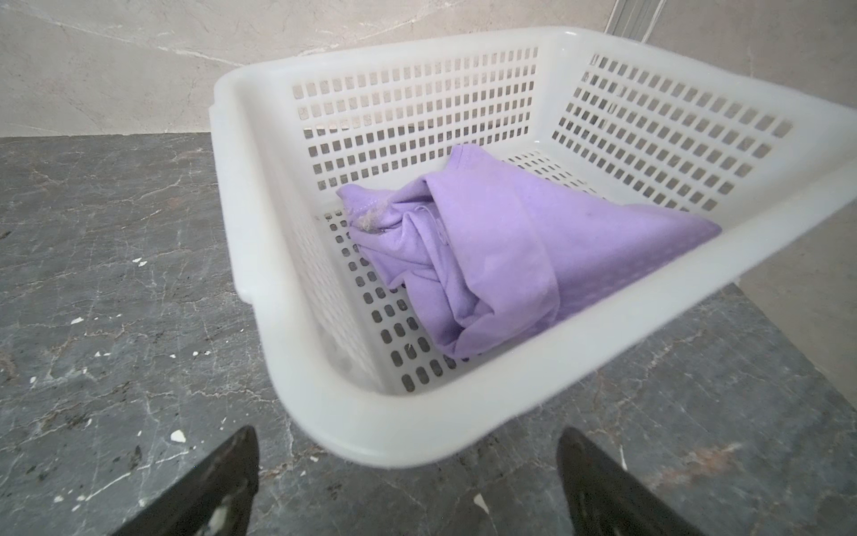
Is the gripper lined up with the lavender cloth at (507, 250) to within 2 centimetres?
no
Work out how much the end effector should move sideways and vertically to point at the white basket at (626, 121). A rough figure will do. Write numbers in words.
twenty-one centimetres right, then eight centimetres up
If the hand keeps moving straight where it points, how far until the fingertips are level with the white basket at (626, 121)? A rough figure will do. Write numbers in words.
twenty-five centimetres
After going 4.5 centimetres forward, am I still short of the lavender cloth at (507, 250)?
yes
